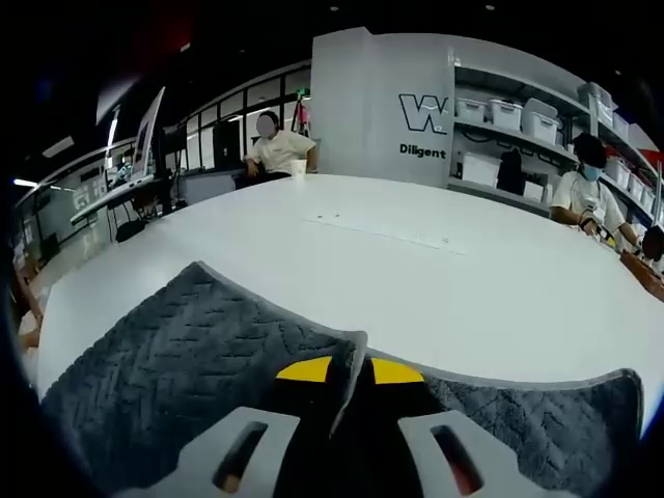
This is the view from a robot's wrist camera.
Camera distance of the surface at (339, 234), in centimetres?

33.0 centimetres.

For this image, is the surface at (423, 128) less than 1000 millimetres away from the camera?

No.

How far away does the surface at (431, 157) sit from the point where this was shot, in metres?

2.114 metres.

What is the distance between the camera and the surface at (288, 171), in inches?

72.2 inches.

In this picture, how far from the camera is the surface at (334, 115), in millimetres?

2163 millimetres.

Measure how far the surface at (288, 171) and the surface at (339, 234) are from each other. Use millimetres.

1756 millimetres.

